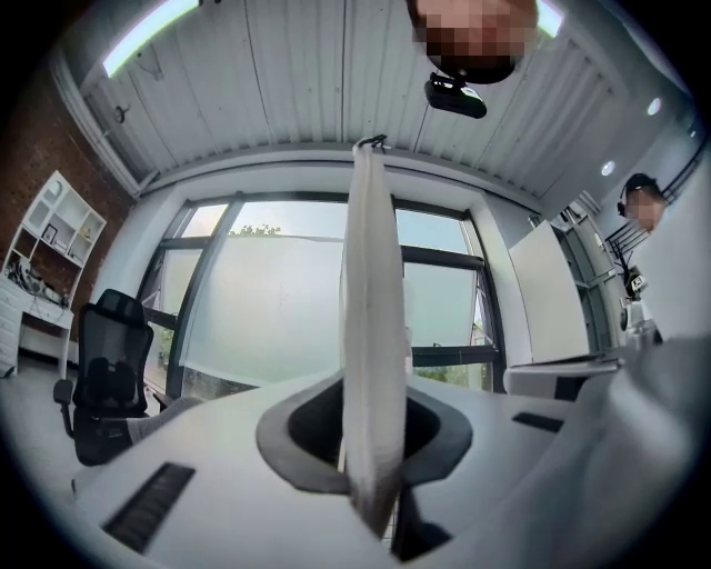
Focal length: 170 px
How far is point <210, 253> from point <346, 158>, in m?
~1.548m
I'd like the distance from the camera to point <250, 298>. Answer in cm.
~117.1cm
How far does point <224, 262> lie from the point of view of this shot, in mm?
~1287mm
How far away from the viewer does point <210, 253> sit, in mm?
~1264mm
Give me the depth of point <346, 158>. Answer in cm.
~134.2cm
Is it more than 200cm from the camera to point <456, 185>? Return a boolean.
false
